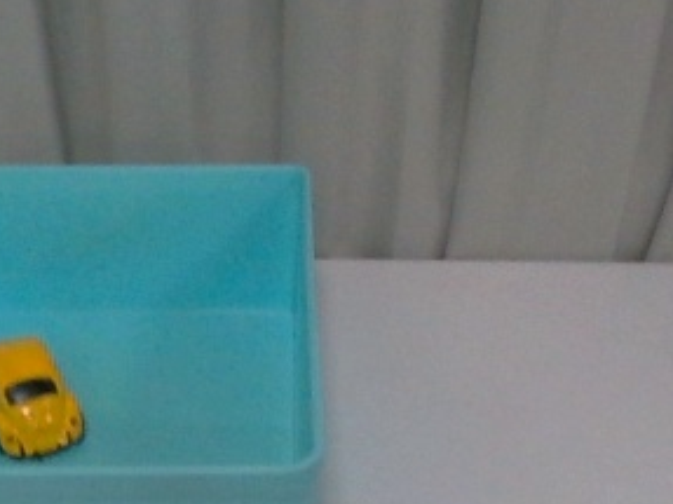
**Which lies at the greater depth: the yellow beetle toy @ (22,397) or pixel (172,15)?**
Of the two, the yellow beetle toy @ (22,397) and pixel (172,15), the farther is pixel (172,15).

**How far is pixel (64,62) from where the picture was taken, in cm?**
The distance between the lens and pixel (64,62) is 62.8 centimeters.

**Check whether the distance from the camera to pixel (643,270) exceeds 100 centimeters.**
no

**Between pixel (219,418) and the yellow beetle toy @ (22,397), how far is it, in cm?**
The Euclidean distance from the yellow beetle toy @ (22,397) to pixel (219,418) measures 11.1 centimeters.

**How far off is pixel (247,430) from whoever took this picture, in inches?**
Pixel (247,430) is at a depth of 20.3 inches.

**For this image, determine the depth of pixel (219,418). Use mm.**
Seen from the camera, pixel (219,418) lies at a depth of 526 millimeters.

